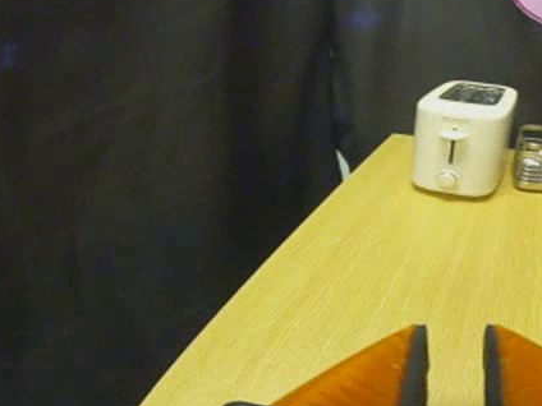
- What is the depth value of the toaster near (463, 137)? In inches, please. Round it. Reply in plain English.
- From the lens, the toaster near (463, 137) is about 17 inches away.
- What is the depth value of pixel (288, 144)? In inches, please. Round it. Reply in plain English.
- From the lens, pixel (288, 144) is about 29 inches away.
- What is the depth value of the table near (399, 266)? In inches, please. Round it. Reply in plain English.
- From the lens, the table near (399, 266) is about 16 inches away.
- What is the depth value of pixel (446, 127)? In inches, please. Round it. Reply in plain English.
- From the lens, pixel (446, 127) is about 18 inches away.
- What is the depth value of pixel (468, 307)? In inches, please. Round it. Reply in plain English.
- From the lens, pixel (468, 307) is about 13 inches away.
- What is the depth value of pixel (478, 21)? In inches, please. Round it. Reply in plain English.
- From the lens, pixel (478, 21) is about 21 inches away.
